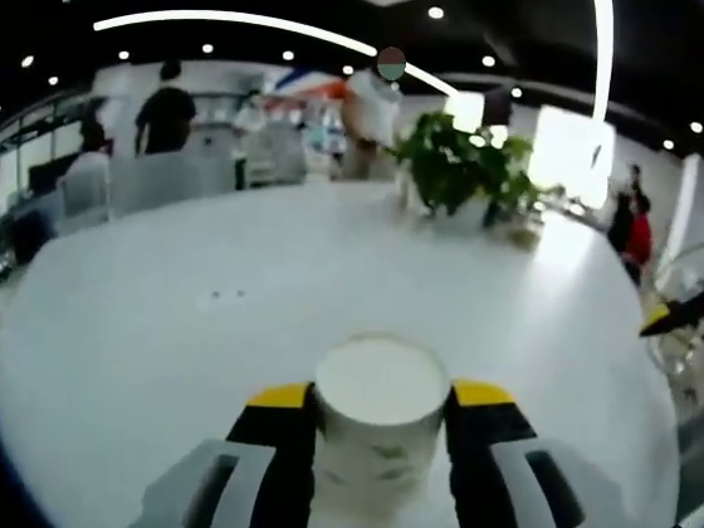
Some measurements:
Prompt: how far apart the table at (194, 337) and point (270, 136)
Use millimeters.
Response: roughly 2479 mm

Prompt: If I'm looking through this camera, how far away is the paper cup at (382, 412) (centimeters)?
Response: Its depth is about 8.3 cm.

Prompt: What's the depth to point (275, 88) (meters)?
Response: The camera is 4.163 m from point (275, 88).

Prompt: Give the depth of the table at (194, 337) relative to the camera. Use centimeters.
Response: It's roughly 25.0 cm from the lens.

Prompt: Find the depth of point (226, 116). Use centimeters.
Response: I'd say 384.1 cm.

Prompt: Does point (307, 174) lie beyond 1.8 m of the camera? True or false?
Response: true

